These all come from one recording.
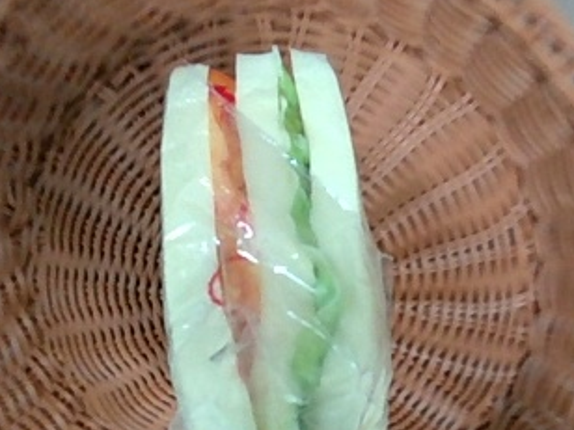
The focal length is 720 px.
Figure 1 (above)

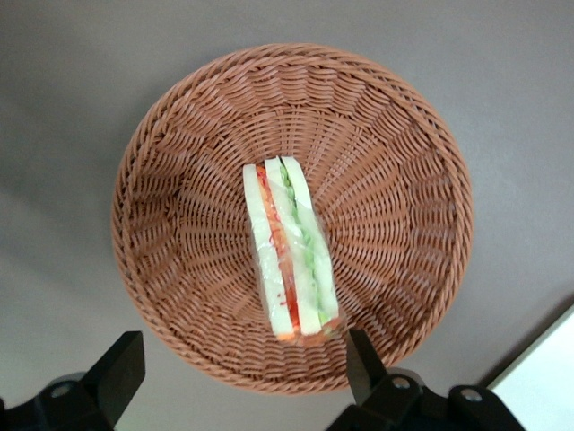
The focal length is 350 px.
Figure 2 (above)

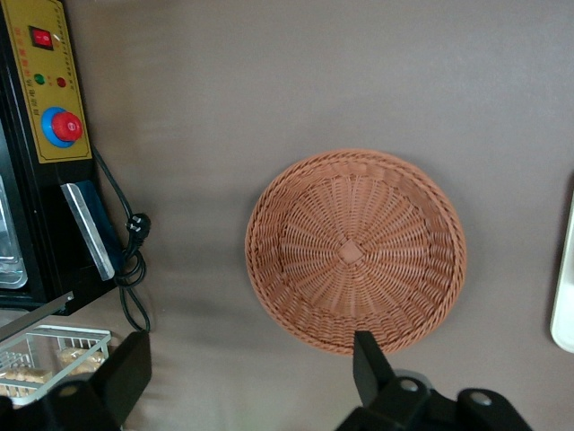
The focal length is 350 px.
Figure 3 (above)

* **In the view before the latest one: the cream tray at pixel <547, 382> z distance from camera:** 368 mm.
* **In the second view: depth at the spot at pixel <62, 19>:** 292 mm.
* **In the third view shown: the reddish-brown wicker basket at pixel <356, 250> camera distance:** 505 mm.
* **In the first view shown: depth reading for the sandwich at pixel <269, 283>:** 135 mm.
